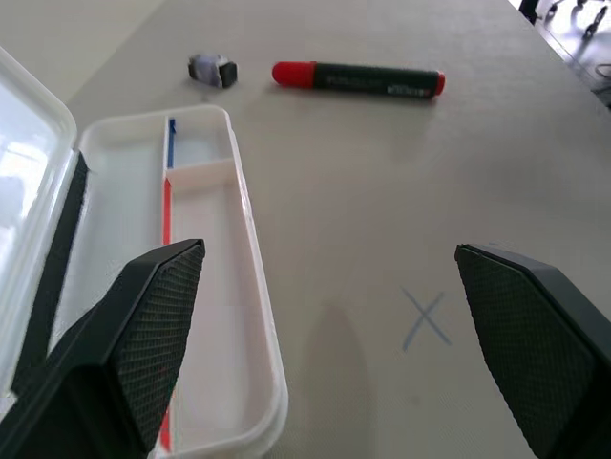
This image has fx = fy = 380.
- Let me check the distance from the spot at pixel x=156, y=129 to the spot at pixel x=336, y=440. [centimeters] Reply in plain English.
- That's roughly 21.0 centimetres.
- Let me check the distance from the spot at pixel x=92, y=164 to the spot at pixel x=389, y=79. [centimeters] Reply in plain English.
- That's roughly 20.7 centimetres.
- Let me check the distance from the spot at pixel x=133, y=13 to the spot at pixel x=503, y=308. [centimeters] Reply in plain English.
- That's roughly 44.8 centimetres.
- depth of the spot at pixel x=133, y=13
[centimeters] Reply in plain English.
- I'd estimate 38.6 centimetres.
- The spot at pixel x=336, y=440 is how far from the camera (centimeters)? Reply in plain English.
- 12.2 centimetres, roughly.
- So how far away from us is the spot at pixel x=92, y=164 in this picture (centimeters)? Reply in plain English.
- Its depth is about 22.4 centimetres.
- Guess how far the spot at pixel x=503, y=308 is from the lens. [centimeters] Reply in plain English.
- I'd estimate 7.9 centimetres.
